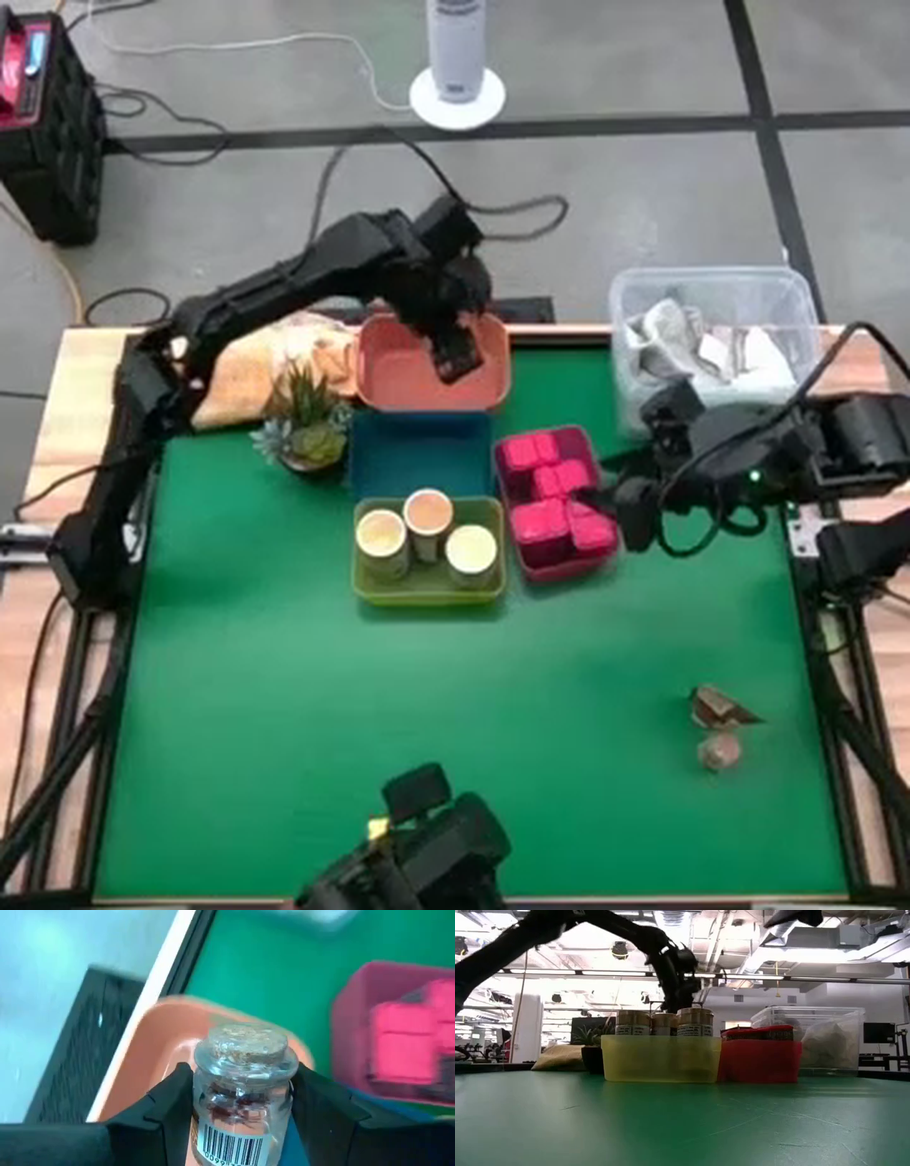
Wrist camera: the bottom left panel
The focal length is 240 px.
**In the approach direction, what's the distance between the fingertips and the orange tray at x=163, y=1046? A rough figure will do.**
15 cm.

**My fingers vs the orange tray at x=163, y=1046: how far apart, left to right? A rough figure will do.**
7 cm to the left.

